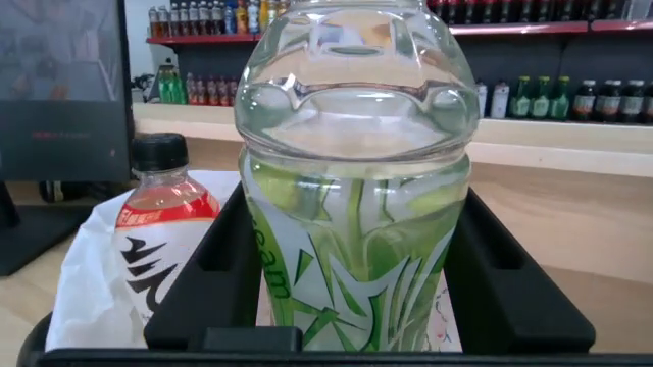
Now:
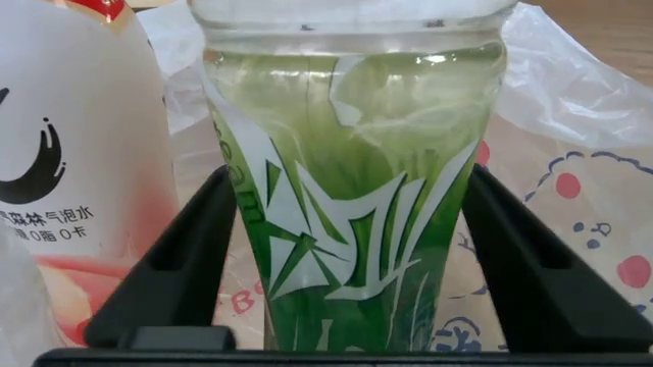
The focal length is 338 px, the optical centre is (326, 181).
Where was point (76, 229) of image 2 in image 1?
hidden
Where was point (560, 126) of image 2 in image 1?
hidden
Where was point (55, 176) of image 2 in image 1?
hidden
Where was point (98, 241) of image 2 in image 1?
hidden
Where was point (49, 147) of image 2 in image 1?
hidden
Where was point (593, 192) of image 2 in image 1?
hidden
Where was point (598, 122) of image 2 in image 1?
hidden
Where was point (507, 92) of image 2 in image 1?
hidden
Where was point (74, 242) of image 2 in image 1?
hidden
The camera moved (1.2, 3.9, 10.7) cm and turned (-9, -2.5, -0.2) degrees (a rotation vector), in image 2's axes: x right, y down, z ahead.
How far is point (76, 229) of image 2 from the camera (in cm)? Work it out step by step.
In image 1: hidden, so can't triangulate
Estimated depth ≈ 11.8 cm
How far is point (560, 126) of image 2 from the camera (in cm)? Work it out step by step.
In image 1: hidden, so can't triangulate
Estimated depth ≈ 12.9 cm
